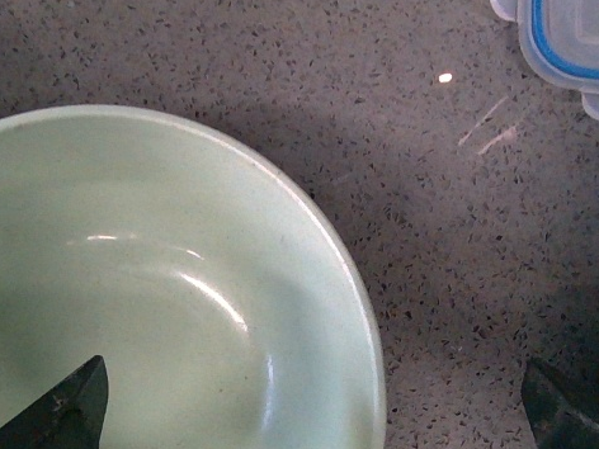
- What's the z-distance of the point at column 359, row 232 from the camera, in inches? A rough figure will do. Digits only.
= 7
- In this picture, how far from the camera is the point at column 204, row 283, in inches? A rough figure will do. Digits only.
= 6
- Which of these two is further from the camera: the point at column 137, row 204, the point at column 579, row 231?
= point at column 579, row 231
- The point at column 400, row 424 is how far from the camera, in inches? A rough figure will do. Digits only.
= 7
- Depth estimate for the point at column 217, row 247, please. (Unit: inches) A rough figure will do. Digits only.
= 6
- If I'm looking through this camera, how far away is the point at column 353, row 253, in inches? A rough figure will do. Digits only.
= 7
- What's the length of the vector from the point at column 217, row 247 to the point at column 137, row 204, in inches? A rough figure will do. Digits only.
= 1
